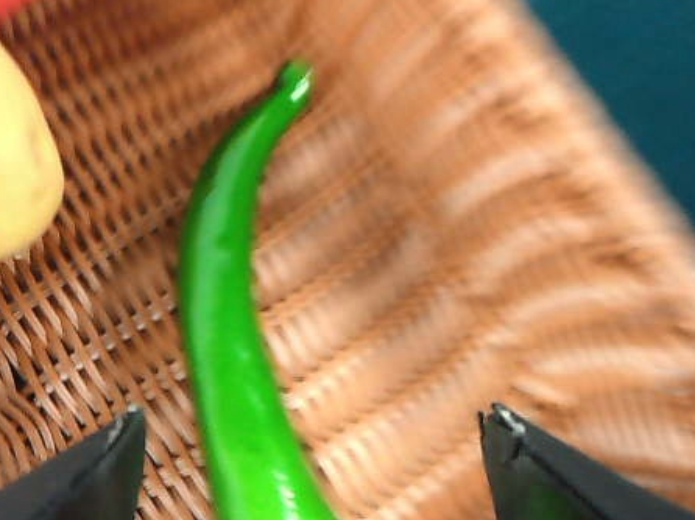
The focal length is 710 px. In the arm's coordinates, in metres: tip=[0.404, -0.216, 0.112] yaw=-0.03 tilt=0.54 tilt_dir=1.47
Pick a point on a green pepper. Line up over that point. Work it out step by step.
Green pepper: at (243, 380)
Where the gripper would land: (306, 425)
Offset right in the image ≈ -0.017 m
Offset up in the image ≈ 0.012 m
Image right, in the arm's axes = (cos(yaw), sin(yaw)) = (cos(-0.03), sin(-0.03)) = (1.000, -0.030)
Image up, in the arm's axes = (-sin(yaw), cos(yaw)) = (0.030, 1.000)
Move = offset right × image right + offset up × image up = -0.017 × (1.000, -0.030) + 0.012 × (0.030, 1.000) = (-0.017, 0.013) m
Target = tip + move = (0.404, -0.216) + (-0.017, 0.013) = (0.387, -0.203) m
Distance to move = √((-0.017)² + 0.013²) = 0.021 m
Lined up to begin with (within 0.02 m)? 0.021 ≥ 0.02, so no
